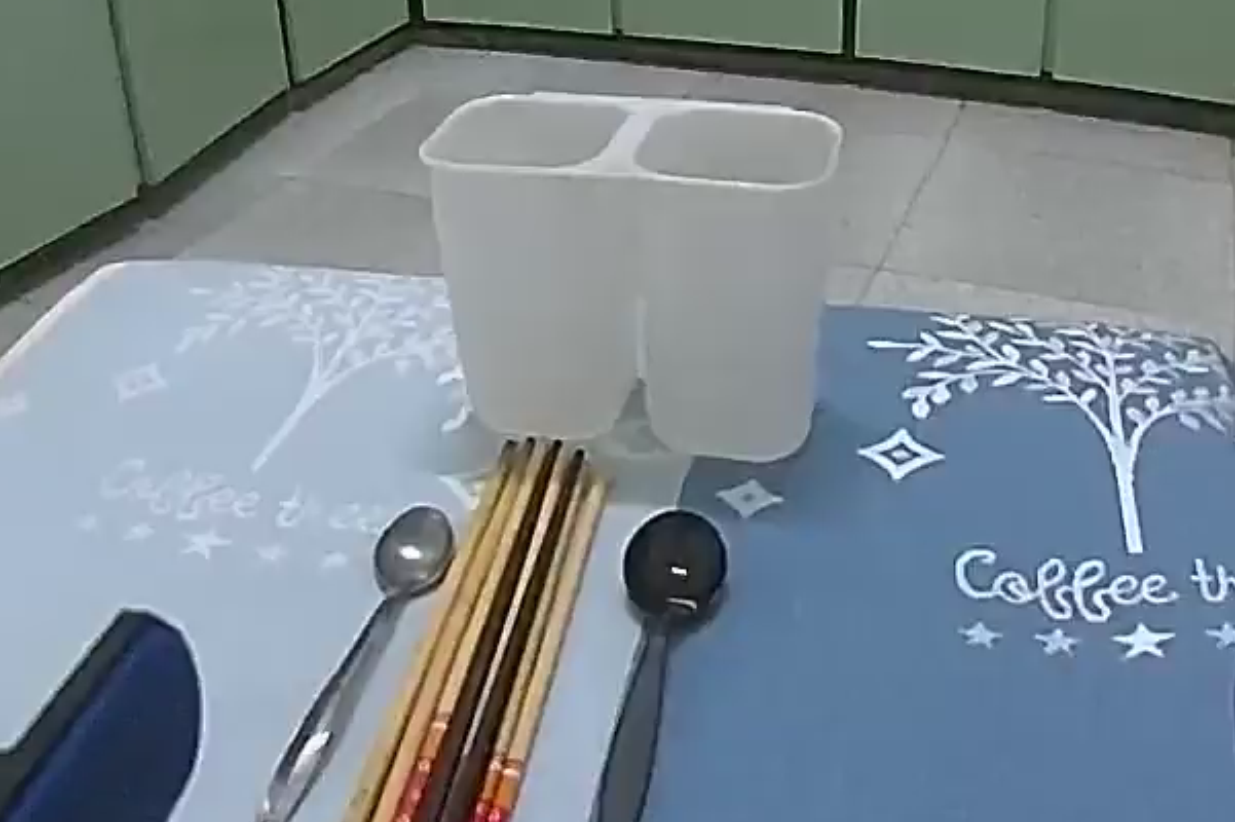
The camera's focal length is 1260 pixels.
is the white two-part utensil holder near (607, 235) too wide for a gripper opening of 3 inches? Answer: yep
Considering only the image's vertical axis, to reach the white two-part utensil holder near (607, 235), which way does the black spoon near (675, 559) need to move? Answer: up
